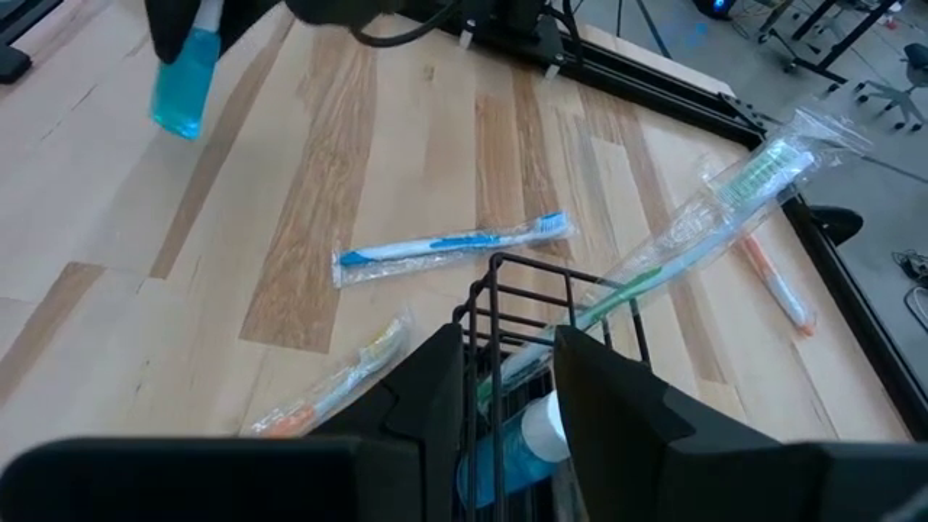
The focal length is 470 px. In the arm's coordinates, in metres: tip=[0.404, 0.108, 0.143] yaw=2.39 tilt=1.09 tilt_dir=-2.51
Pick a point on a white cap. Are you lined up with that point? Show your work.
White cap: at (543, 428)
Where the gripper would land if lowered vertically: (374, 500)
Gap right in the image ≈ 0.041 m
Gap up in the image ≈ 0.006 m
Image right, in the arm's axes = (cos(yaw), sin(yaw)) = (cos(2.39), sin(2.39)) = (-0.731, 0.683)
Image up, in the arm's axes = (-sin(yaw), cos(yaw)) = (-0.683, -0.731)
Move = gap right × image right + gap up × image up = 0.041 × (-0.731, 0.683) + 0.006 × (-0.683, -0.731) = (-0.034, 0.024) m
Goal = tip + move = (0.404, 0.108) + (-0.034, 0.024) = (0.370, 0.132) m
Length of the move = √((-0.034)² + 0.024²) = 0.042 m
Lined up (within 0.02 m)? 0.042 ≥ 0.02, so no
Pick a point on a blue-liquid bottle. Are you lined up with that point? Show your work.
Blue-liquid bottle: at (184, 77)
Where the gripper would land if lowered vertically: (374, 500)
Gap right in the image ≈ -0.152 m
Gap up in the image ≈ 0.203 m
Image right, in the arm's axes = (cos(yaw), sin(yaw)) = (cos(2.39), sin(2.39)) = (-0.731, 0.683)
Image up, in the arm's axes = (-sin(yaw), cos(yaw)) = (-0.683, -0.731)
Move = gap right × image right + gap up × image up = -0.152 × (-0.731, 0.683) + 0.203 × (-0.683, -0.731) = (-0.028, -0.252) m
Goal = tip + move = (0.404, 0.108) + (-0.028, -0.252) = (0.376, -0.144) m
Length of the move = √((-0.028)² + (-0.252)²) = 0.254 m
Lined up (within 0.02 m)? 0.254 ≥ 0.02, so no
